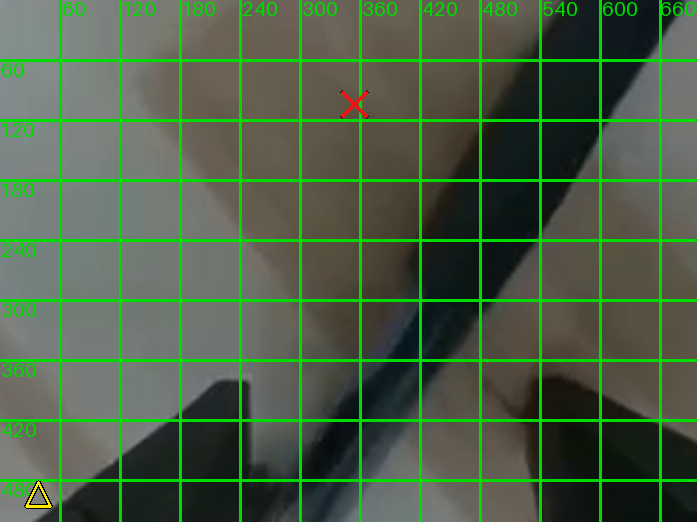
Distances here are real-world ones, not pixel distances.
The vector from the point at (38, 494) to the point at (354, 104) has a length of 69 millimeters.
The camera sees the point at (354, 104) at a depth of 107 millimeters.
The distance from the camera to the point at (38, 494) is 126 millimeters.
